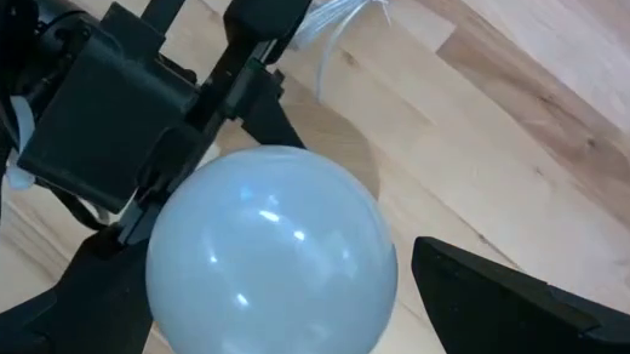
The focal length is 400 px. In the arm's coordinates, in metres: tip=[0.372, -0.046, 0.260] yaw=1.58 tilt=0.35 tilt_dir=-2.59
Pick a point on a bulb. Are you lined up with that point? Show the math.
Bulb: at (271, 261)
Spot straight below the gripper: (301, 257)
Gap right in the image ~ -0.004 m
Gap up in the image ~ 0.004 m
Image right, in the arm's axes = (cos(yaw), sin(yaw)) = (cos(1.58), sin(1.58)) = (-0.009, 1.000)
Image up, in the arm's axes = (-sin(yaw), cos(yaw)) = (-1.000, -0.009)
Move = gap right * image right + gap up * image up = -0.004 * (-0.009, 1.000) + 0.004 * (-1.000, -0.009) = (-0.004, -0.004) m
New position = tip + move = (0.372, -0.046) + (-0.004, -0.004) = (0.368, -0.050) m
Distance to move = sqrt((-0.004)**2 + (-0.004)**2) = 0.006 m
Lined up (within 0.02 m)? 0.006 < 0.02, so yes
